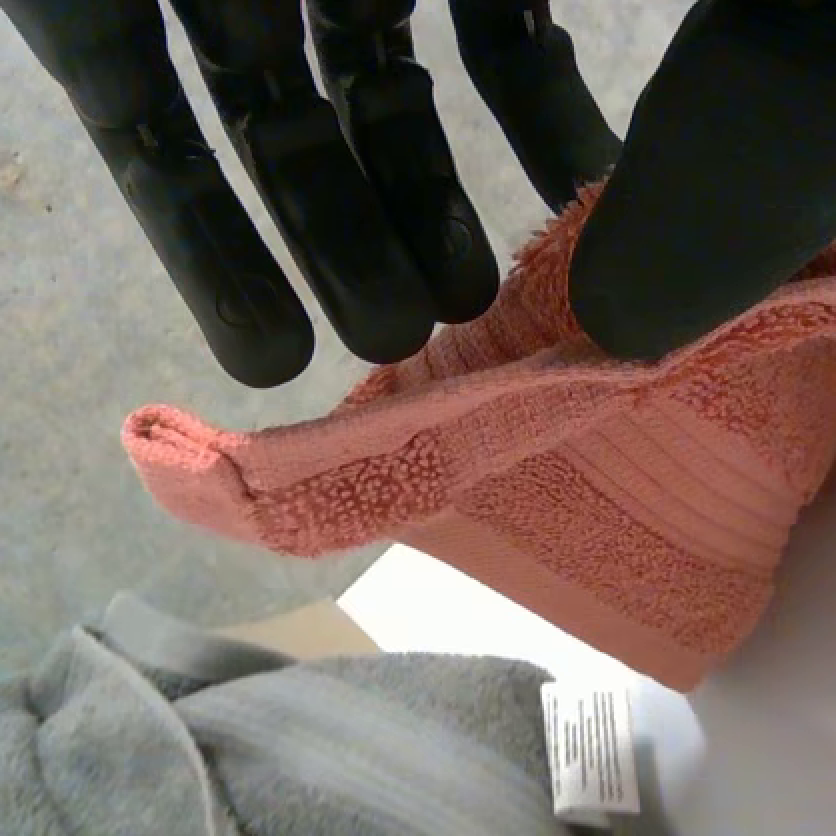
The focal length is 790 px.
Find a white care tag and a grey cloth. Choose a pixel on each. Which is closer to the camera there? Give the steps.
White care tag: at (589, 719), depth ≈ 25.6 cm
Grey cloth: at (155, 729), depth ≈ 29.2 cm
Depths: 25.6 < 29.2
Answer: white care tag
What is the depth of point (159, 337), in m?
0.609
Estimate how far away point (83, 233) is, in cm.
59.0
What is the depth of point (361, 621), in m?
0.571
